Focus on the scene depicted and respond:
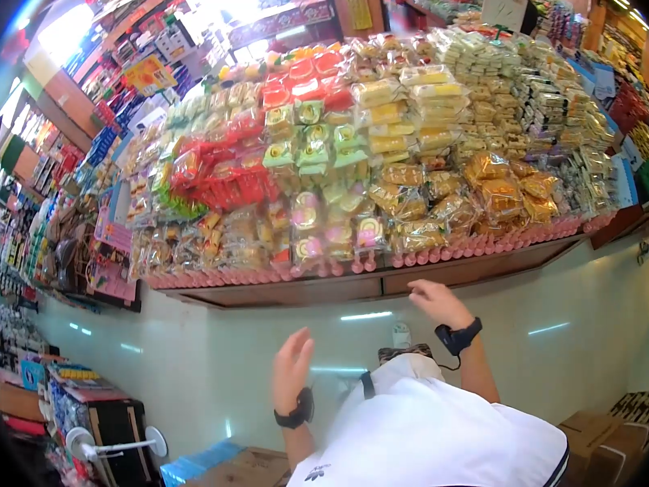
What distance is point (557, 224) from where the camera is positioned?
1.999ft

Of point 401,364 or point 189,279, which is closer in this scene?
point 401,364

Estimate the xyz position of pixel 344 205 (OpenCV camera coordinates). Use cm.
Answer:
(5.9, -11.5, 74.0)

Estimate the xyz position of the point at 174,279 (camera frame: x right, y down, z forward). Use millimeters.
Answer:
(-664, 161, 949)

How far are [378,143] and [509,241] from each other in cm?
56.4

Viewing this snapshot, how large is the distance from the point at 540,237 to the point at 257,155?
108.0 cm

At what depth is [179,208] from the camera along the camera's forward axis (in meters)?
0.834

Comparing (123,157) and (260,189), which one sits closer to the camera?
(260,189)

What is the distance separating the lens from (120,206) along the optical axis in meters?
0.953

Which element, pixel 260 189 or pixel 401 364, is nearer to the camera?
pixel 401 364

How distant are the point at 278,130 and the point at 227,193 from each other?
12.01 inches

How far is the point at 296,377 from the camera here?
0.396 metres

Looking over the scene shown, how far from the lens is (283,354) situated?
415 mm

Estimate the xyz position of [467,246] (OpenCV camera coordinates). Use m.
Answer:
(0.468, 0.011, 0.722)

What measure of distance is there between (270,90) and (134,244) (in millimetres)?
936

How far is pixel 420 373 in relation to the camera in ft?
1.564

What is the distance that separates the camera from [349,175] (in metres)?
0.777

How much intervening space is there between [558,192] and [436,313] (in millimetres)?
707

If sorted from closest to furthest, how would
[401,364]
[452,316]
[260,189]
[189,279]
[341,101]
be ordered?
[452,316] → [401,364] → [341,101] → [260,189] → [189,279]

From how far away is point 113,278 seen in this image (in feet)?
5.321

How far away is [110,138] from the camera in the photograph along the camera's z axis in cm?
157.8

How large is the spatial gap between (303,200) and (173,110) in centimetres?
77.0

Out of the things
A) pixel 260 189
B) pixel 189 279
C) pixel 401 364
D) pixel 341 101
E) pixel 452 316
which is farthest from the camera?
pixel 189 279
